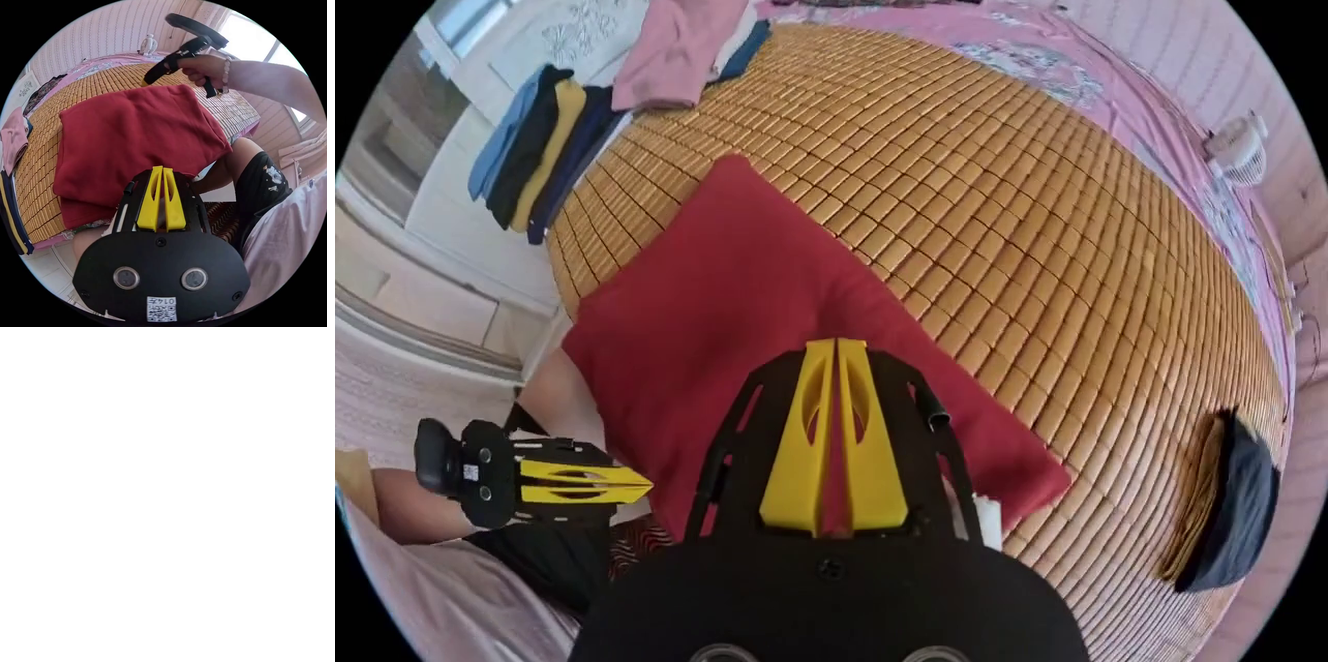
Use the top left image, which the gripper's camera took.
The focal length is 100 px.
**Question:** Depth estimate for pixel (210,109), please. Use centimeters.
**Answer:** 45.5 cm

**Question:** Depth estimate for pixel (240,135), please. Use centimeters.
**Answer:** 50.2 cm

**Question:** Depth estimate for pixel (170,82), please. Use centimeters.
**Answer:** 49.9 cm

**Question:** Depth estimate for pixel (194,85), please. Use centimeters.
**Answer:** 54.8 cm

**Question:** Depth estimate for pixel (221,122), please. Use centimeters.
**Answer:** 43.4 cm

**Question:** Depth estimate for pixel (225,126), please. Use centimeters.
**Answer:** 43.1 cm

